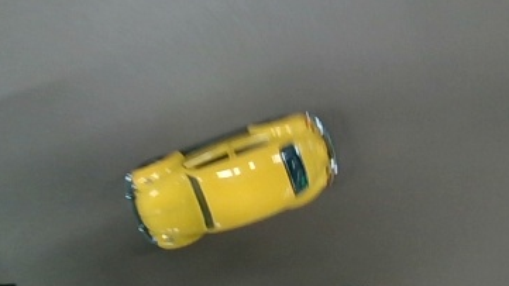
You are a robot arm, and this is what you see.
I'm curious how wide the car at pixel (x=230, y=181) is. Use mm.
45

